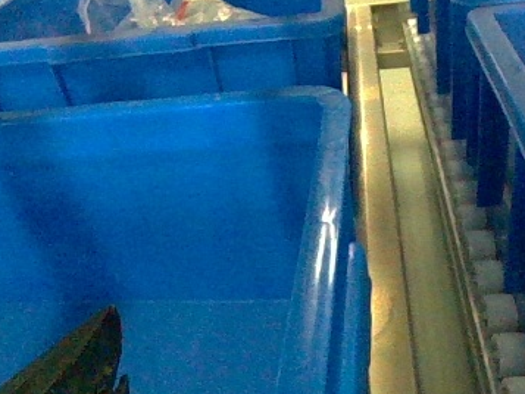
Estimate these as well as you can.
<question>Forward gap along the approach axis between gripper tips and the small blue bin @ <194, 213>?</question>
<answer>242 millimetres.</answer>
<question>Which way is the small blue bin @ <194, 213> from the fingertips, left or right, and how far?</question>
<answer>Left by 89 millimetres.</answer>
